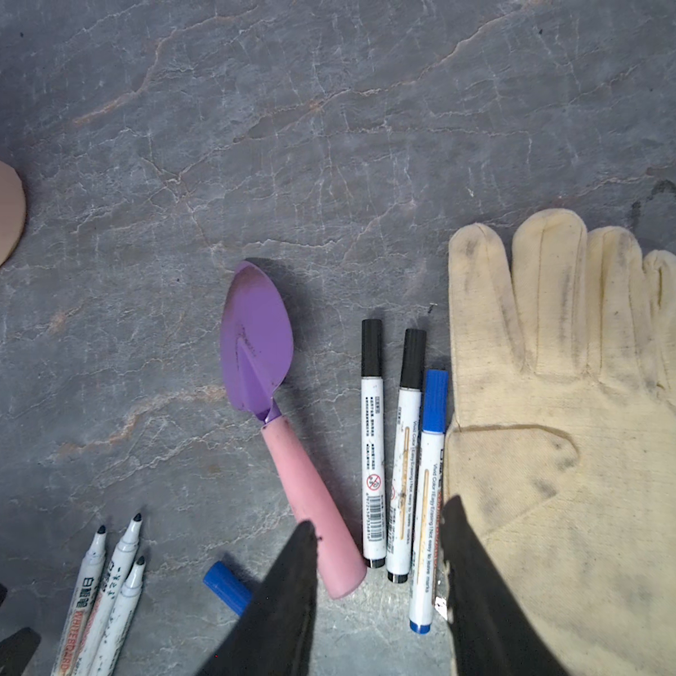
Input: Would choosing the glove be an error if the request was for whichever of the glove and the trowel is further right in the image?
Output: no
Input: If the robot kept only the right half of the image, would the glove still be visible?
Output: yes
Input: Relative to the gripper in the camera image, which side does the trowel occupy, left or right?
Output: left
